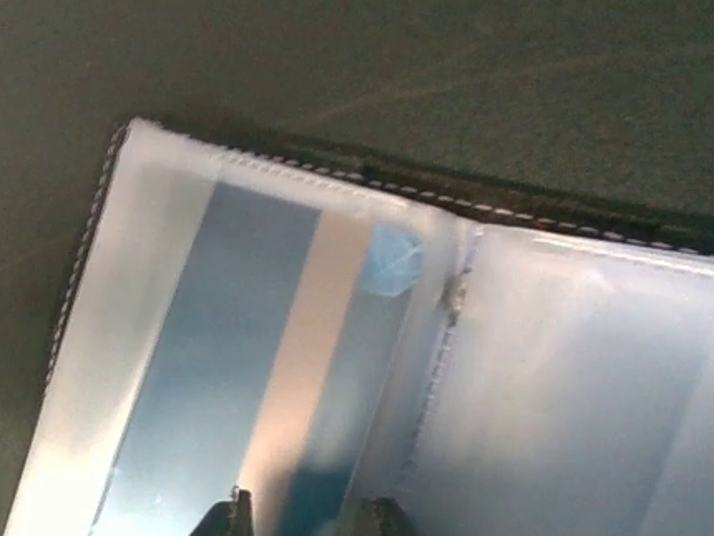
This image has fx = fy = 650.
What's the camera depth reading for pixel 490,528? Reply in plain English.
I'd say 0.088 meters.
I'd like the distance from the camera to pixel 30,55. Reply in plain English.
That's 0.146 meters.
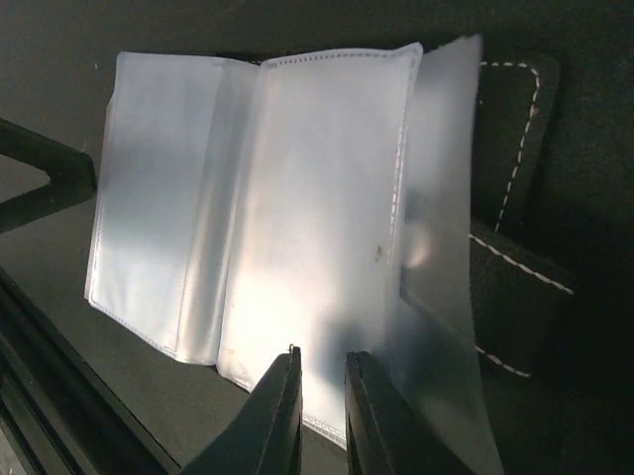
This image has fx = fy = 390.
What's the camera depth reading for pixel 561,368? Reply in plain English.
I'd say 0.077 meters.
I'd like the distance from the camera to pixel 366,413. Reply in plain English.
That's 0.068 meters.
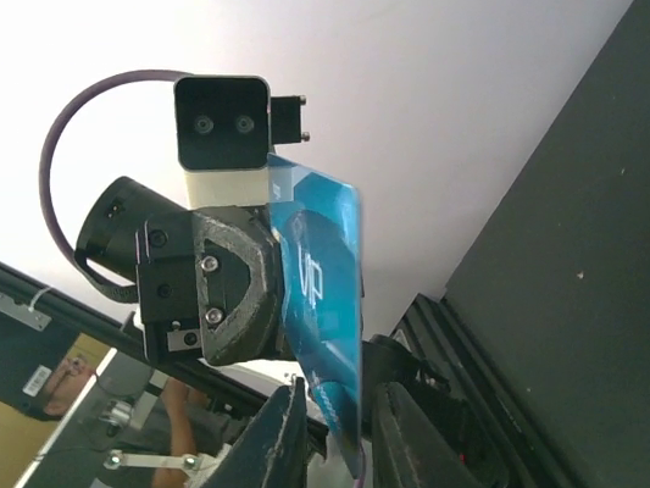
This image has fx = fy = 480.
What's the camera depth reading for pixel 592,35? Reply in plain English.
I'd say 0.676 meters.
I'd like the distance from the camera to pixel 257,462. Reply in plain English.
That's 0.061 meters.
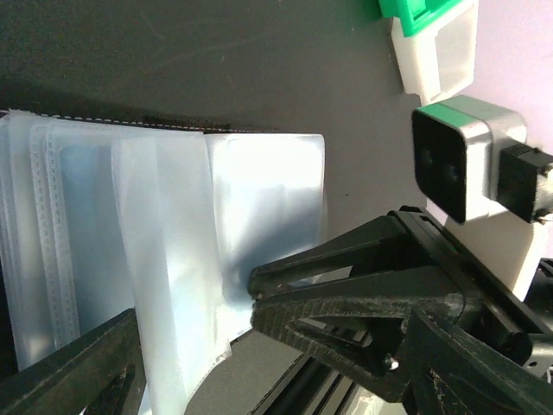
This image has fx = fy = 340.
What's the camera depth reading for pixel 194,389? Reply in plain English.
I'd say 0.124 meters.
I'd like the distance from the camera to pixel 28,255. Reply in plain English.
That's 0.079 meters.
